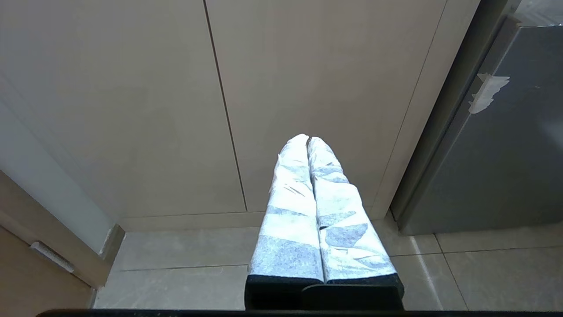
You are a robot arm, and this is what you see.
> Depth order question: does the surface at (435,211) come after the surface at (509,168) going away from the camera? (Y/N)
Y
> For this image, is the surface at (381,35) less than 30 centimetres away from the camera? (Y/N)
N
> Estimate the true distance between the surface at (509,168) and the surface at (256,214). Answer in centimeters. Digits only.
83
> What's the as-the-crow-flies distance from the surface at (159,303) to the surface at (381,35) (centimeters)? Digits only.
105
> Give me the range from the camera to the surface at (159,303). Answer in centimeters. Digits only.
99
